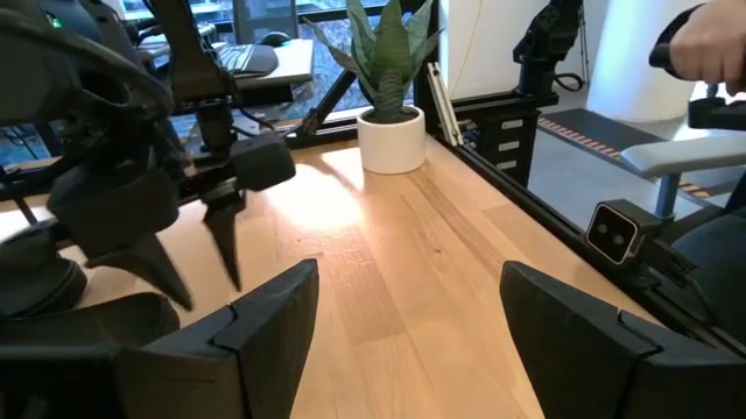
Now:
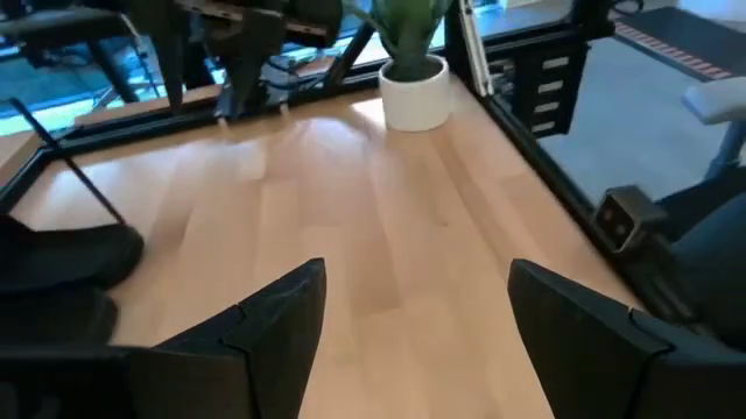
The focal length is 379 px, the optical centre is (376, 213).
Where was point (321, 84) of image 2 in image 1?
[294, 134]
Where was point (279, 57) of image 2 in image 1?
[250, 110]
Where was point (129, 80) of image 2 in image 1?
hidden
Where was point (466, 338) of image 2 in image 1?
[483, 358]
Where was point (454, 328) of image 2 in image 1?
[467, 350]
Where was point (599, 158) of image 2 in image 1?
hidden
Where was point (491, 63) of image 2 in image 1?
[455, 122]
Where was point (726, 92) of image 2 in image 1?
[658, 149]
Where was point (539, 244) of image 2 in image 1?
[537, 265]
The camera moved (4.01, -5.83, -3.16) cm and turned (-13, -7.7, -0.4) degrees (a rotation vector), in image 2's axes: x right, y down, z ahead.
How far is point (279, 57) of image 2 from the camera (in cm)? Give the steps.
Same point in image 1: (250, 110)
Lens distortion: small
Corrected for the turn = (250, 110) rotated by (13, 7.7, 0.4) degrees = (297, 15)
Disparity in y = 15 - 57 = -42 px
Pixels from centre = 15 - 213 = -198 px
Depth = (focal length * move down - pixels from centre * move ahead) / disparity = (379 * (-5.83) - (-198) * (-3.16)) / (-42) = (-2209.57 - 625.68) / (-42) = -2835.25 / (-42) = 67.5 cm
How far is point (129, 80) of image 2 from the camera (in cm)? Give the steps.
Same point in image 1: hidden, so can't triangulate
Estimated depth: about 209.8 cm
